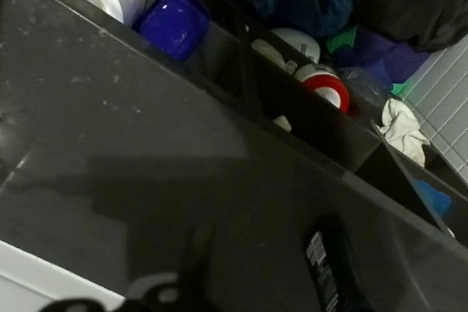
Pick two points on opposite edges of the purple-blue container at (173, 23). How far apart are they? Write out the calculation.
True size ≈ 7.0 cm
Opposite edges: (152, 5), (200, 41)
Size in pixels = √((200 − 152)² + (41 − 5)²) = 60 px
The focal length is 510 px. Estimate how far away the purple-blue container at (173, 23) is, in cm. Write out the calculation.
Distance = focal length × true size ÷ size in pixels = 510 × 7.0 ÷ 60 = 59.5 cm
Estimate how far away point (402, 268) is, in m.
0.48
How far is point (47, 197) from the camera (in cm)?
41.8
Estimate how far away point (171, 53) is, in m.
0.62
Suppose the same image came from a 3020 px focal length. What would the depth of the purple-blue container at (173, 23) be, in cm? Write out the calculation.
Distance = focal length × true size ÷ size in pixels = 3020 × 7.0 ÷ 60 = 352.3 cm
